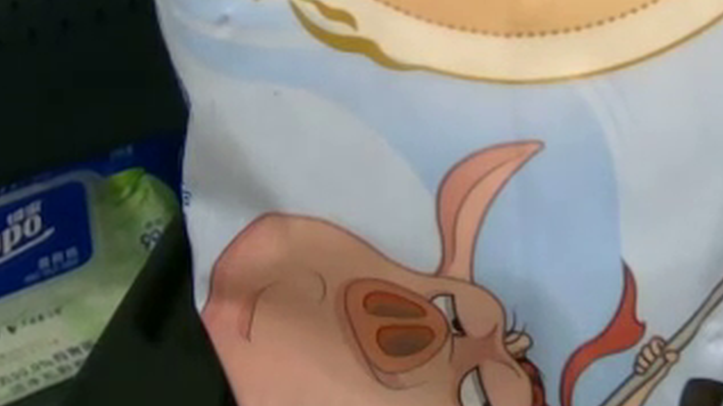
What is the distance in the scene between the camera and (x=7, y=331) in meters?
0.341

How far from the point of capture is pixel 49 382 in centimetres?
35.4

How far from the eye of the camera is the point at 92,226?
364 mm

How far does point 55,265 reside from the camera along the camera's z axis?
351mm

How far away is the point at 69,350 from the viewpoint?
0.347 m

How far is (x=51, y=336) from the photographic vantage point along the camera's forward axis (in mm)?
343

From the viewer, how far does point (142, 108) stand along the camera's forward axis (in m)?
0.490

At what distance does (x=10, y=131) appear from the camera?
49.3 centimetres

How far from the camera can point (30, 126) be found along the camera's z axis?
0.492 meters
